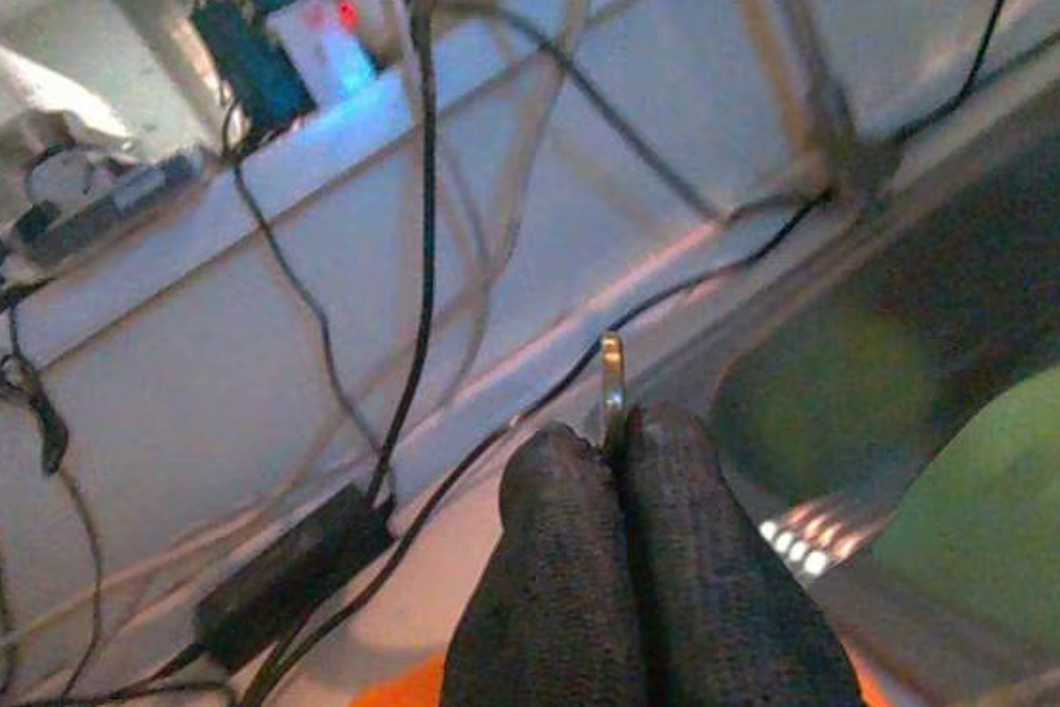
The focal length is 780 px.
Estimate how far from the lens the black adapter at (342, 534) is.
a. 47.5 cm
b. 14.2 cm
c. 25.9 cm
a
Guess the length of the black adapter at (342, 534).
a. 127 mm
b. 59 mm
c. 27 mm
a
